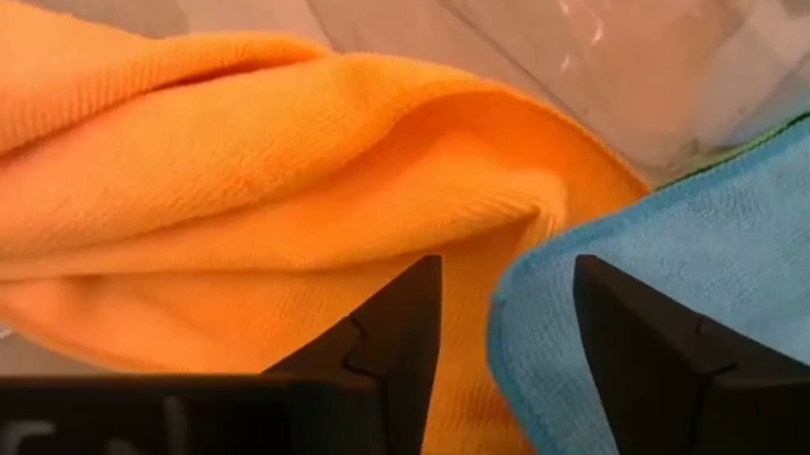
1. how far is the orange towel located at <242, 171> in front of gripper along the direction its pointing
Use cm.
around 3.5 cm
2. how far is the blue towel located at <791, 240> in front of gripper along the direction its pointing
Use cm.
around 2.3 cm
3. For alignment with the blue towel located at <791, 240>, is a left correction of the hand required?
no
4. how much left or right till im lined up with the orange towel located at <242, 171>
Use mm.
left: 75 mm
